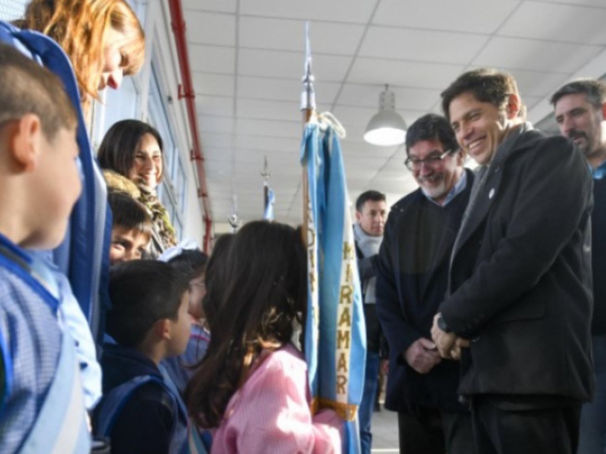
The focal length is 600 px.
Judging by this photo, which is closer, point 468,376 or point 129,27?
point 129,27

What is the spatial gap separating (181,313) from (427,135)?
3.90ft

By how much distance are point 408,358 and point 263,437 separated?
931 mm

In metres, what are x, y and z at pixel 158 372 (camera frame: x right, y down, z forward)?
(-0.28, 0.28, 1.15)

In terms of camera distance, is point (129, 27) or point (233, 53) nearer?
point (129, 27)

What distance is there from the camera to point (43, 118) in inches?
23.4

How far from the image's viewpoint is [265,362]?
1.02 m

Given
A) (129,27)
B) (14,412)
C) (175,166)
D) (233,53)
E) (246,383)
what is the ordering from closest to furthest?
1. (14,412)
2. (246,383)
3. (129,27)
4. (233,53)
5. (175,166)

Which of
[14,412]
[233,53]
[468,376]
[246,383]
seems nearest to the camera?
[14,412]

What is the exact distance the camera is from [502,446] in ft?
4.26

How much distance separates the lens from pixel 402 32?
4.17 metres

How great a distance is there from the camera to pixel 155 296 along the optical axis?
47.4 inches

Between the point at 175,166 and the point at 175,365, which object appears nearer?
the point at 175,365

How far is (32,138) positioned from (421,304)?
1.49m

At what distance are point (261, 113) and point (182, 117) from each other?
2.52 feet

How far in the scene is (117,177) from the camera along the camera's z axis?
5.29ft

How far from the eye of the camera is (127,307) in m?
1.20

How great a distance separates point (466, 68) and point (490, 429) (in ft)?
12.7

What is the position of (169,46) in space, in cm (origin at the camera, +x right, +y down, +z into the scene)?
(-95, -129, 426)

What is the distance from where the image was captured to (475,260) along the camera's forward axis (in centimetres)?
154

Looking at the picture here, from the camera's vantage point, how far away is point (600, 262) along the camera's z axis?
1.79 meters

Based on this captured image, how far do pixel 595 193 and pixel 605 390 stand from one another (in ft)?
1.94

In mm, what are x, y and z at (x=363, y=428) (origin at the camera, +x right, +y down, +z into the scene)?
(273, 906, 2683)
